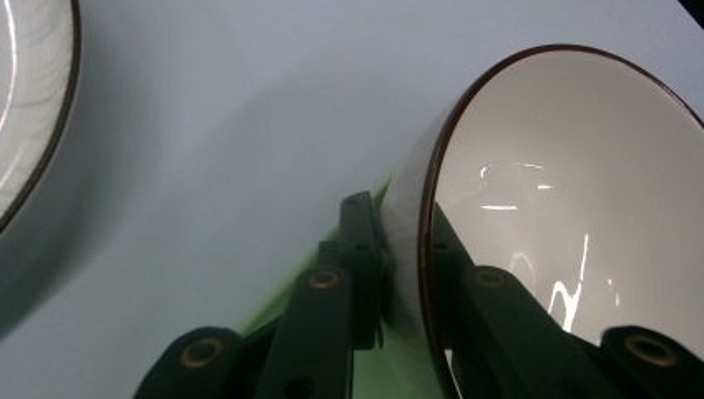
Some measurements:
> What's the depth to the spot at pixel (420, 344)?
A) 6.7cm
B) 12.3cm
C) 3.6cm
A)
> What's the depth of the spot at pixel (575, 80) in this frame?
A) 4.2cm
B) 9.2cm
B)
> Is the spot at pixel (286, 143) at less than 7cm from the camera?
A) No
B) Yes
A)
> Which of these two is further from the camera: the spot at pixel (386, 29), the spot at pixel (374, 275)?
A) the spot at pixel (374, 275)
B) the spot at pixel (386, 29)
B)
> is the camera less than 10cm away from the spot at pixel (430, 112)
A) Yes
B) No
B)
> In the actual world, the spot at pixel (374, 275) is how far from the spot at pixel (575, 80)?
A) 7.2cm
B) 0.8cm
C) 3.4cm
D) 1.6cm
A)
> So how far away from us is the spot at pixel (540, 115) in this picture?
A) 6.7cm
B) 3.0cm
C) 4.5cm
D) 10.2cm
D)
